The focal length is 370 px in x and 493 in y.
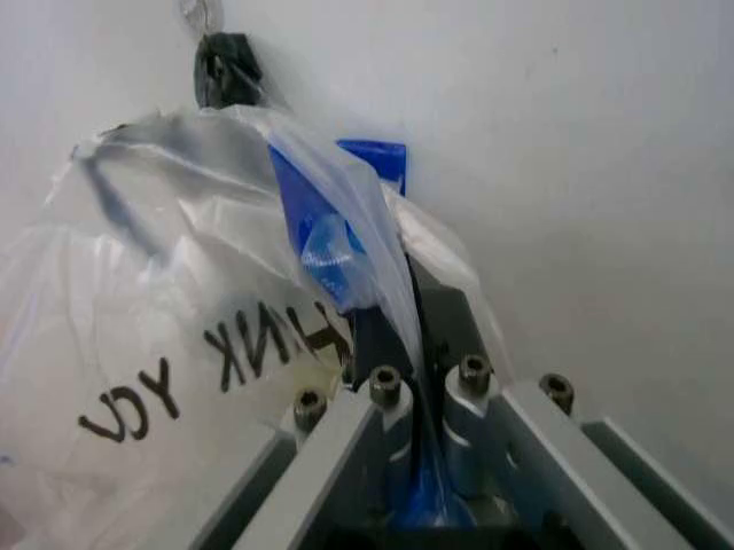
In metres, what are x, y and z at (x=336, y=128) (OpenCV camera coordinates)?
(-0.024, -0.099, 0.324)

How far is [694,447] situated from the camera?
0.360 metres

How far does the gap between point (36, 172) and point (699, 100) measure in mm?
622

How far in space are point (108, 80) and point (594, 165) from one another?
0.438 meters

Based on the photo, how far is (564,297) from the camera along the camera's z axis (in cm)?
33.5

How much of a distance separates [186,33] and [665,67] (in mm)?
378

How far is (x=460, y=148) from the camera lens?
30.9 centimetres

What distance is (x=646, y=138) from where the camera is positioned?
280mm

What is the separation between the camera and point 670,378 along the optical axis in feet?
1.121

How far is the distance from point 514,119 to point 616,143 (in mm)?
78

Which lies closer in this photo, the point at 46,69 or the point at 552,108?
the point at 552,108

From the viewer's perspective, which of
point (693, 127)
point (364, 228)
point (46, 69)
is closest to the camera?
point (364, 228)

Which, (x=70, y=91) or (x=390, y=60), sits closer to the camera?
(x=390, y=60)

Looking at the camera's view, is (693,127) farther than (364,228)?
Yes

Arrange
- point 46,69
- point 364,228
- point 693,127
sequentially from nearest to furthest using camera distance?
point 364,228
point 693,127
point 46,69

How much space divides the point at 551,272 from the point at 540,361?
0.236ft

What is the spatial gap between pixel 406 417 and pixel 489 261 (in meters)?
0.270

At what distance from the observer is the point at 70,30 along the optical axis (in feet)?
1.118

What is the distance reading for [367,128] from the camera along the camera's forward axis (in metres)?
0.319

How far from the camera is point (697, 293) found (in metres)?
0.312

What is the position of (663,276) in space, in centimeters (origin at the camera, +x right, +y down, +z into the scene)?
(25.4, -0.2, 31.2)

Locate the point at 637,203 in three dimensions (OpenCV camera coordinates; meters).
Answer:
(0.220, -0.046, 0.297)

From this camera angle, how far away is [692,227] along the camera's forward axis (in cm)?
29.5
